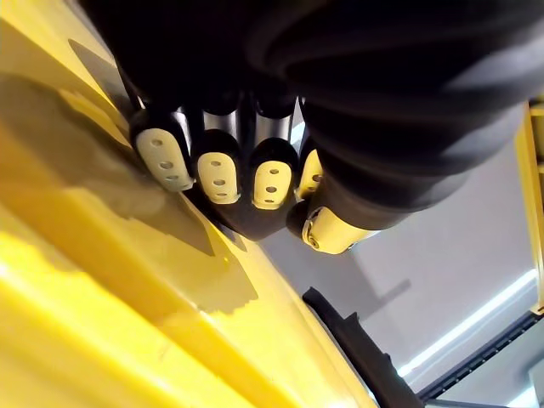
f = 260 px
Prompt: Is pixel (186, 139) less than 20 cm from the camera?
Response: yes

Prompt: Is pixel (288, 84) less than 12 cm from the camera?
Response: yes

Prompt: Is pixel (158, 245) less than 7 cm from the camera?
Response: no

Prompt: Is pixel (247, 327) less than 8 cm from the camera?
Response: no

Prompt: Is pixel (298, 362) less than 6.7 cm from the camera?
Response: no

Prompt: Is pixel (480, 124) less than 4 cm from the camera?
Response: no

